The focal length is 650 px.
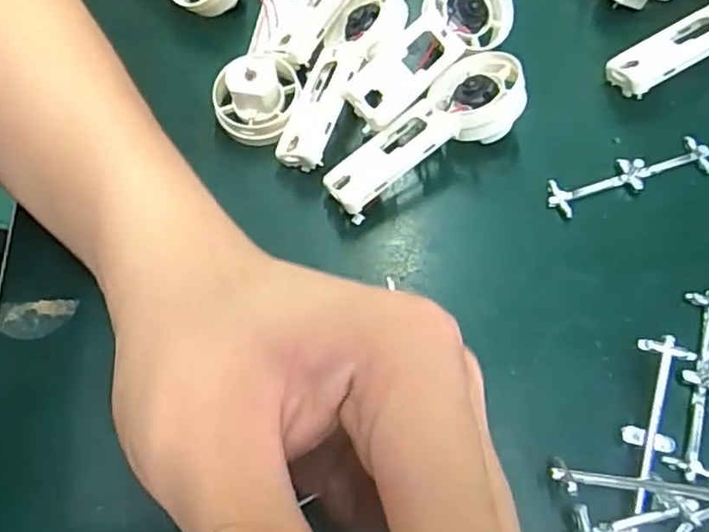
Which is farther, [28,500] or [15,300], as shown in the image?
[15,300]

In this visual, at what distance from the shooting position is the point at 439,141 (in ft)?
0.854

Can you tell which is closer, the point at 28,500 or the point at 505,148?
the point at 28,500

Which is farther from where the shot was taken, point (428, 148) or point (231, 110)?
point (231, 110)

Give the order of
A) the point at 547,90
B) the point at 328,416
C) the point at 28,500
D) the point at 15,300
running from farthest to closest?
1. the point at 547,90
2. the point at 15,300
3. the point at 28,500
4. the point at 328,416

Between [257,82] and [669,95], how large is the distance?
7.17 inches

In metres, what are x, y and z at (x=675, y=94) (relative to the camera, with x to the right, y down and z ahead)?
(0.143, -0.077, 0.291)

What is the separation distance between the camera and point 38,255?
0.870 feet

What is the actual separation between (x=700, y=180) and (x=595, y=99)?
0.187 ft

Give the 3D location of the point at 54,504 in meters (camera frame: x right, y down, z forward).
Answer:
(-0.105, 0.083, 0.227)

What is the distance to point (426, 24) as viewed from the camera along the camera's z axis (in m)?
0.276

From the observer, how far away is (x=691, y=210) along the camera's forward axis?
0.269 metres

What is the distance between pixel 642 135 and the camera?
0.286m

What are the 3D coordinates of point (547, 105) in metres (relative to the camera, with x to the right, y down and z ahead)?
(0.087, -0.073, 0.294)

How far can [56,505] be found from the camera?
0.227m

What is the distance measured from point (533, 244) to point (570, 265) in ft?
0.054

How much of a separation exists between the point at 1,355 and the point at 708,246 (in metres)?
0.282

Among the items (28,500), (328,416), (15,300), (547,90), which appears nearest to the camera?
(328,416)

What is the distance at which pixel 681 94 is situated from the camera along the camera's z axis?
291 millimetres

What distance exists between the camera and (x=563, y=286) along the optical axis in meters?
0.258

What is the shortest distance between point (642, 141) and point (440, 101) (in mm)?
91

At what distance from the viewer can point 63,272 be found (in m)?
0.265

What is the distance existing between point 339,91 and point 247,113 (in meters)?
0.045
